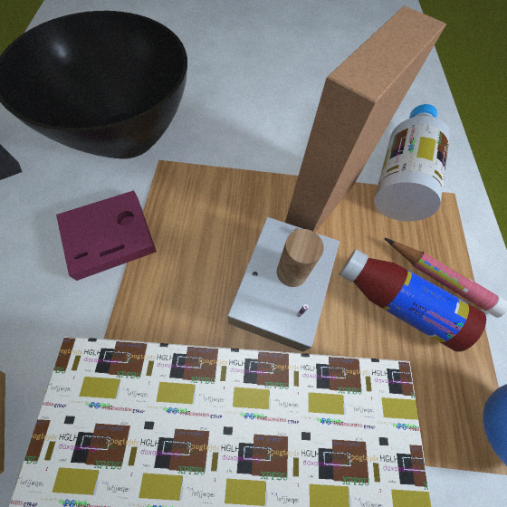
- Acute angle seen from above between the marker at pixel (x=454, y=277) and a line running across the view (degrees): 37°
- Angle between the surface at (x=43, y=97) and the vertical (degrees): 30°
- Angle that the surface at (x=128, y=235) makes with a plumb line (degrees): 90°
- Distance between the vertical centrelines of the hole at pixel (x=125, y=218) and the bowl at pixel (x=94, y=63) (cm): 12.8 cm
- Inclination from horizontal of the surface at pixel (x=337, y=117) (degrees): 90°
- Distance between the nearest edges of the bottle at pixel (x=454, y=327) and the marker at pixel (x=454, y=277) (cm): 1.9 cm
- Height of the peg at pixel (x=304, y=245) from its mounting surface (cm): 5.4 cm
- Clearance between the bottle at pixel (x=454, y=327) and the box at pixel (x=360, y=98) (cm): 4.3 cm
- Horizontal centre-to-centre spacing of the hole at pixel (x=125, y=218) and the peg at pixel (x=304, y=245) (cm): 17.7 cm
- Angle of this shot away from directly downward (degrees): 24°
